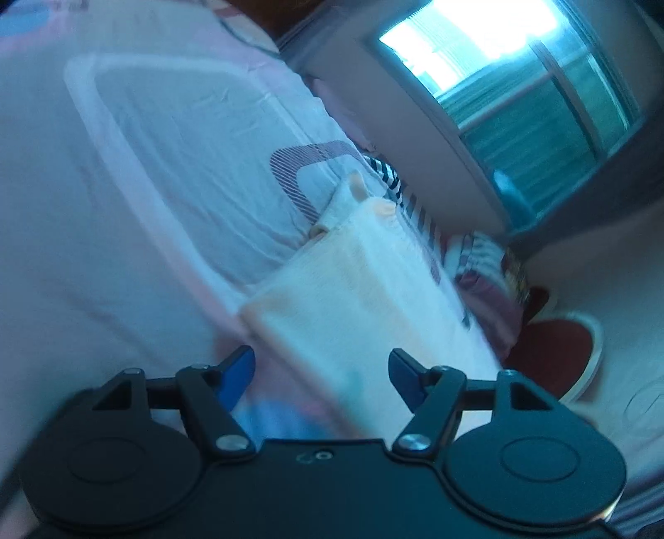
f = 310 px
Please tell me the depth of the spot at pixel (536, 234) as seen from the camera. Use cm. 161.1
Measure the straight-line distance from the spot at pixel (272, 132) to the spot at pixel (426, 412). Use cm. 26.0
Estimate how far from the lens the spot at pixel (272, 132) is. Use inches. 10.0
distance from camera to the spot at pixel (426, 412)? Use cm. 7.5
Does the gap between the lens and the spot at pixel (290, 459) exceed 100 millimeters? no
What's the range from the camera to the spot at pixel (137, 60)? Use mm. 146
